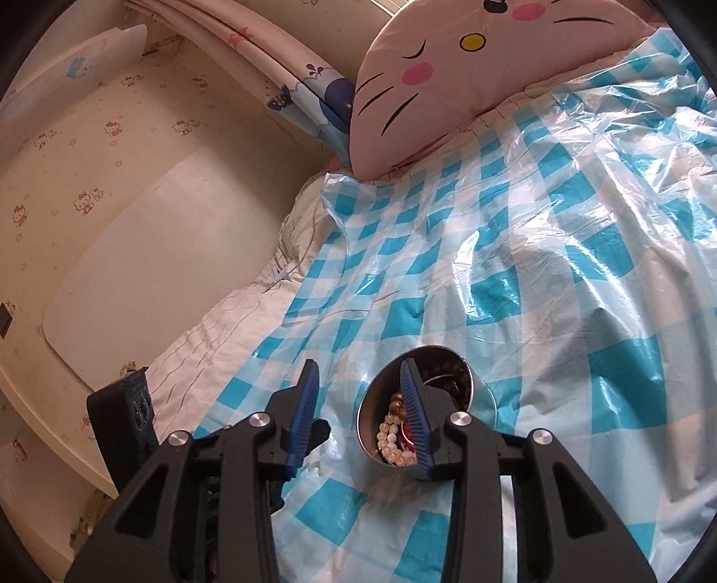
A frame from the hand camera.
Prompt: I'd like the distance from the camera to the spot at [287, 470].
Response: 6.7 centimeters

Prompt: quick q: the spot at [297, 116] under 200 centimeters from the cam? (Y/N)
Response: Y

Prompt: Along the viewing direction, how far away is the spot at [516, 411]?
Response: 16.1 centimeters

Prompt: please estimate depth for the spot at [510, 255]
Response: 24.3 centimeters

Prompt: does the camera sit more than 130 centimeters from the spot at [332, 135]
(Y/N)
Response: N

